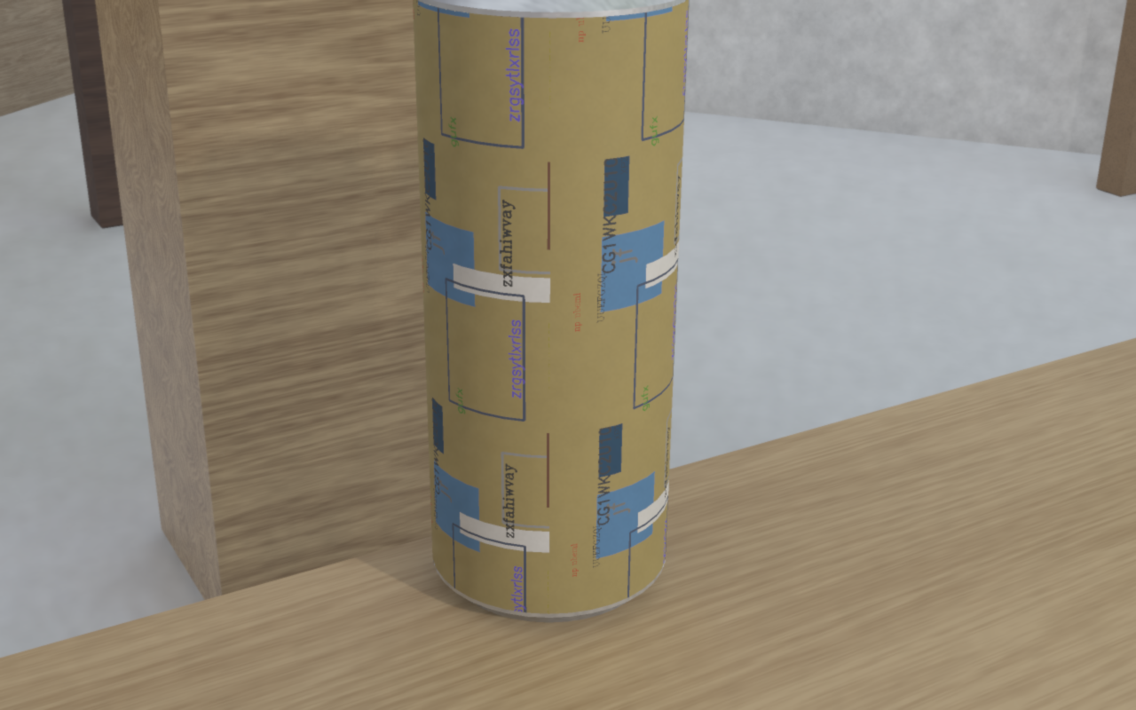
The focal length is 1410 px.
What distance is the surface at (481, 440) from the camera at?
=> 11.2in
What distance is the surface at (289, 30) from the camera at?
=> 51.7in
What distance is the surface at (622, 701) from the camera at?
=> 10.9in
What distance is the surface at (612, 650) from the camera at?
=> 11.5in
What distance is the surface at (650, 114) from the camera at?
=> 10.3in
